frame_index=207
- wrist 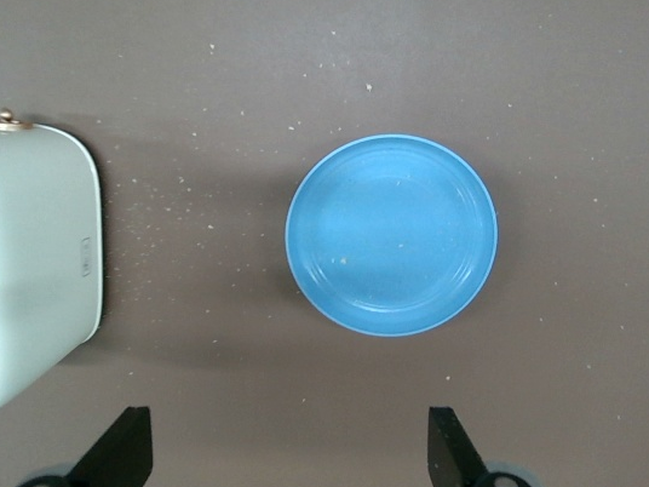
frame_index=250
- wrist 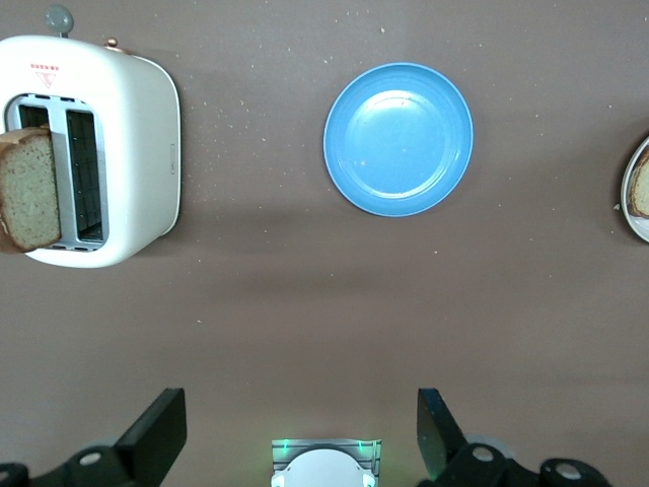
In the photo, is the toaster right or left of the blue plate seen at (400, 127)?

Left

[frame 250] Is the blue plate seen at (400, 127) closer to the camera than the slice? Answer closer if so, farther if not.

Farther

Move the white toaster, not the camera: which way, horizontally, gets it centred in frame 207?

Right

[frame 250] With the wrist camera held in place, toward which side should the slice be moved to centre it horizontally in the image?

Right

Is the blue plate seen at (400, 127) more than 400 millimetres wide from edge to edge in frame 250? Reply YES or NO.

NO

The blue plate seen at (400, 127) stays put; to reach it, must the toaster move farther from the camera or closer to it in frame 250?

Farther

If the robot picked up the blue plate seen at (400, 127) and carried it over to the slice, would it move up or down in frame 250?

Down

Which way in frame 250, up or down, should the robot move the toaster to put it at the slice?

Down

